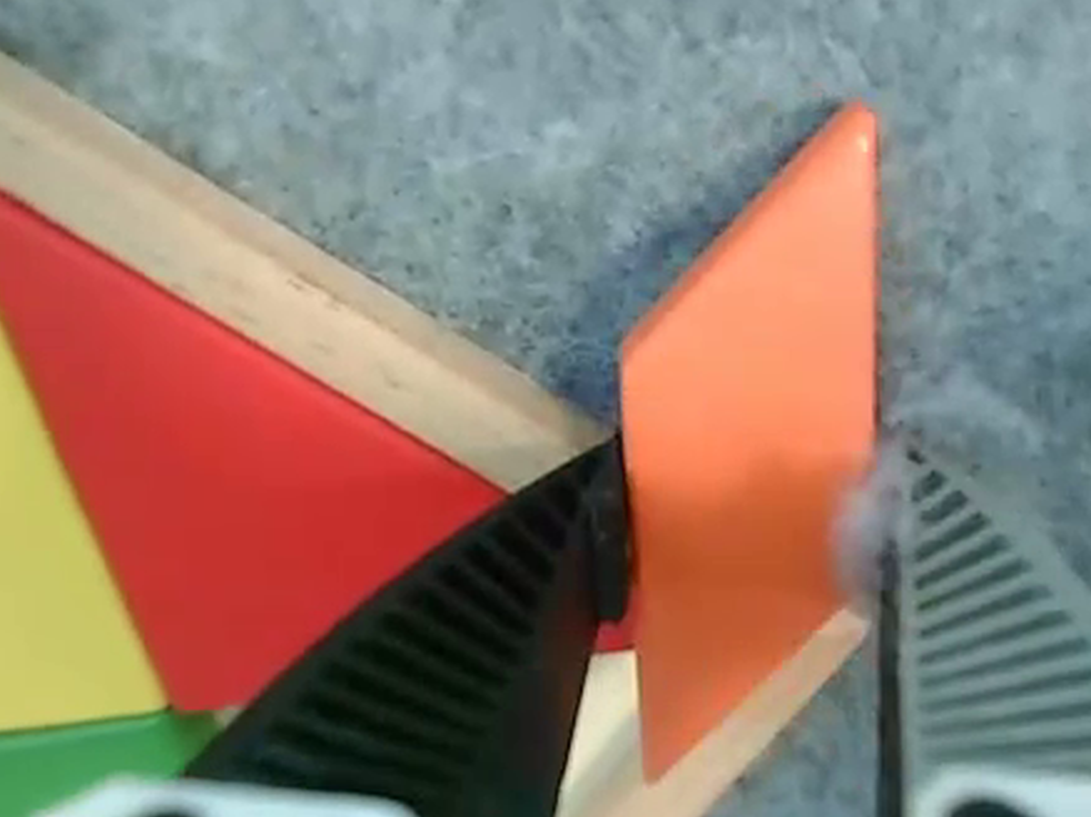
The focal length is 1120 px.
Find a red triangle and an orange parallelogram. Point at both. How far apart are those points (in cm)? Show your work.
Red triangle: at (250, 499), depth ≈ 12.2 cm
Orange parallelogram: at (748, 399), depth ≈ 11.2 cm
Offset across the image ≈ 5.4 cm
Depth offset = 12.2 - 11.2 = 1.0 cm
Total distance = √(offset across the image² + depth offset²) = √(5.4² + 1.0²) = 5.5 cm
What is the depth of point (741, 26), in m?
0.108
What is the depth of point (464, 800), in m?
0.083
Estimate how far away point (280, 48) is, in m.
0.112
